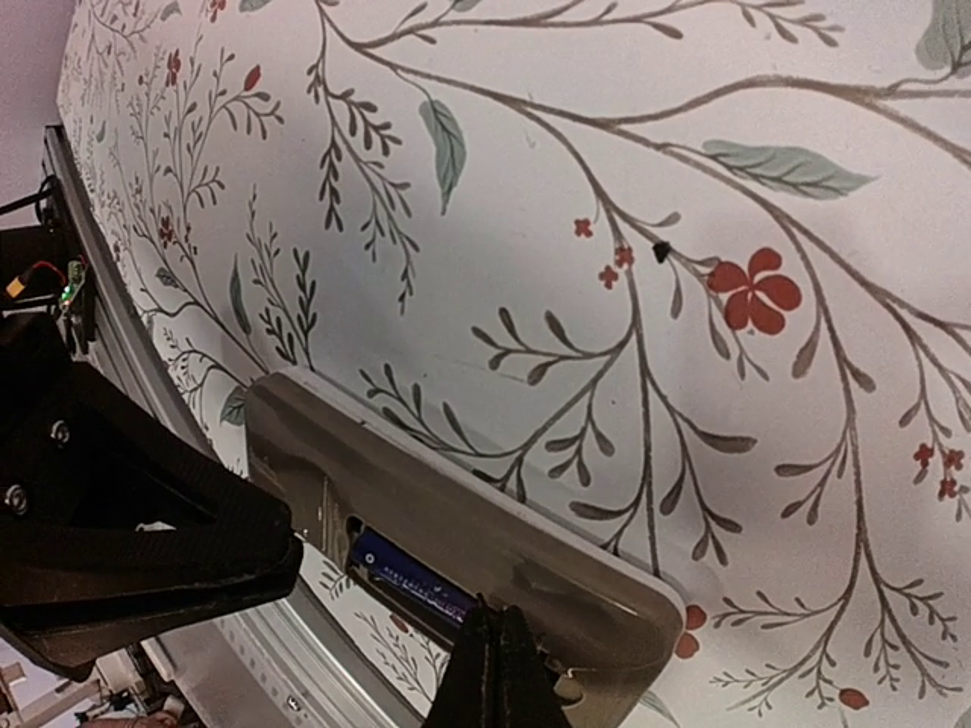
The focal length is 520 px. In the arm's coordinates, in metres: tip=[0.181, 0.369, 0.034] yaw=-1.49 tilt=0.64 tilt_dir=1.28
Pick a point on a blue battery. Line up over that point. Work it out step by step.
Blue battery: at (375, 554)
Where the gripper would land: (557, 563)
Error right in the picture ≈ -0.034 m
Error up in the picture ≈ 0.003 m
Picture right, in the arm's axes = (cos(yaw), sin(yaw)) = (cos(-1.49), sin(-1.49)) = (0.081, -0.997)
Picture up, in the arm's axes = (-sin(yaw), cos(yaw)) = (0.997, 0.081)
Move = error right × picture right + error up × picture up = -0.034 × (0.081, -0.997) + 0.003 × (0.997, 0.081) = (0.000, 0.034) m
Goal = tip + move = (0.181, 0.369) + (0.000, 0.034) = (0.181, 0.403) m
Length of the move = √(0.000² + 0.034²) = 0.034 m
Already lined up (within 0.02 m)? 0.034 ≥ 0.02, so no
